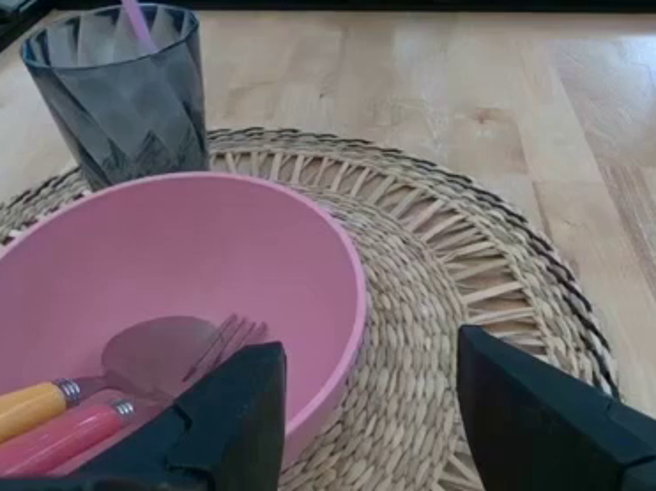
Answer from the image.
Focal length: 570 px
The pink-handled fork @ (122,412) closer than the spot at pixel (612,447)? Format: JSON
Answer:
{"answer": false}
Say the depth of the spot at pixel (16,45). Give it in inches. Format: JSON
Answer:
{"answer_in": 22.0}
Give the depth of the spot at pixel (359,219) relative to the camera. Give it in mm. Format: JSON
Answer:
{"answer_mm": 341}
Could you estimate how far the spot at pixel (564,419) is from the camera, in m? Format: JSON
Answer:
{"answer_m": 0.069}
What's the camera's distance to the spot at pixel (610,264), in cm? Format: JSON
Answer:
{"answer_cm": 31.7}
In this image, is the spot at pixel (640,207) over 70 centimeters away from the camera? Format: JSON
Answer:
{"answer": false}
